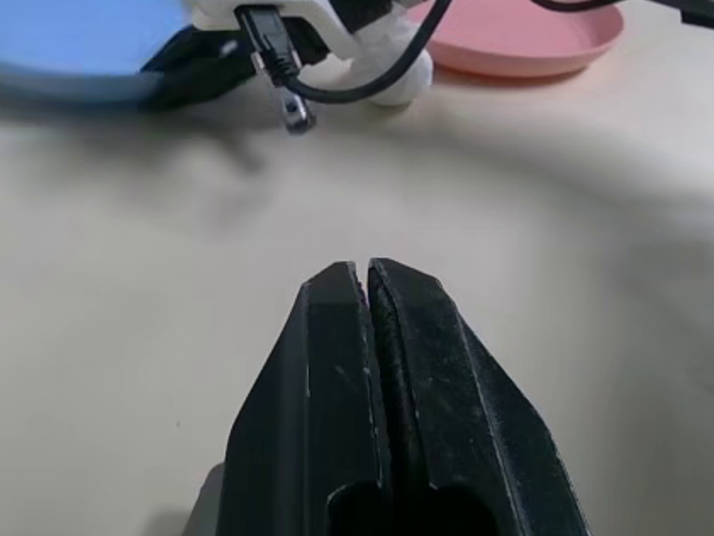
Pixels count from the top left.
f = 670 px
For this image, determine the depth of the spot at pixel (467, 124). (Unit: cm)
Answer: 37.1
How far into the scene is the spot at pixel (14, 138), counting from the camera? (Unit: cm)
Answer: 30.5
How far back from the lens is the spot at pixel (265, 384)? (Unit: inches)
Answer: 2.8
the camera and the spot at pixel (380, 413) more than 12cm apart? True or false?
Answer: False.
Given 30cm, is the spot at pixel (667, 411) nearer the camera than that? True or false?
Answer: True.
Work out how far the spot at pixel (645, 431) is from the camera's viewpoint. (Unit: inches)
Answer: 9.3
